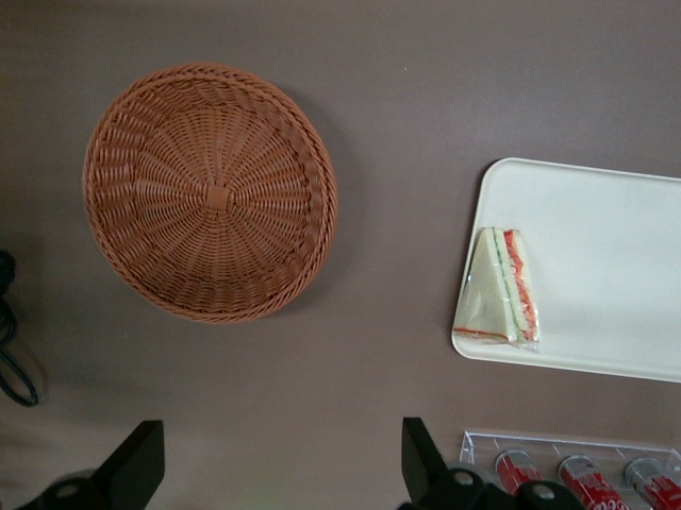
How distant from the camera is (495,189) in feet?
1.674

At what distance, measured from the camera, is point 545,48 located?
1.550ft

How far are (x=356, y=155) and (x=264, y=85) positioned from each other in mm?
135

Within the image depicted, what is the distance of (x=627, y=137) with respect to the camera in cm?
49.4

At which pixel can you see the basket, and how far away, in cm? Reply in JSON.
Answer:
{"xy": [211, 191], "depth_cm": 50.2}

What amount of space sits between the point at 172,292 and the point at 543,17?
545 millimetres

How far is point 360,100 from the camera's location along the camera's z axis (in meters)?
0.491

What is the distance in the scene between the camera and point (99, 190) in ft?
1.566

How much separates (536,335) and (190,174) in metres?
0.441

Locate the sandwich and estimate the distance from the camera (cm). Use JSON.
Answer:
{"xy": [499, 288], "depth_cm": 46.7}

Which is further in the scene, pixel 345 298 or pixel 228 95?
pixel 345 298

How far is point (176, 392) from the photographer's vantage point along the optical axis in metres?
0.595

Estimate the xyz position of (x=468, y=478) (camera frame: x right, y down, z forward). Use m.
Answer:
(0.031, 0.054, 0.101)

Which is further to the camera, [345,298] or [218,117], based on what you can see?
[345,298]

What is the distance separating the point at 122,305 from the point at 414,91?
473mm

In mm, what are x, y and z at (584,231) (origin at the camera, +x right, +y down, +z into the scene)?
(306, -37, 521)

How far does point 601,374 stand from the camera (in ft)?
1.872

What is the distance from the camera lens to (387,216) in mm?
524

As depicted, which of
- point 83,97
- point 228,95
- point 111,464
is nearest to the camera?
point 111,464

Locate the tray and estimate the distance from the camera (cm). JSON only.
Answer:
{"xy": [607, 267], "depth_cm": 53.2}
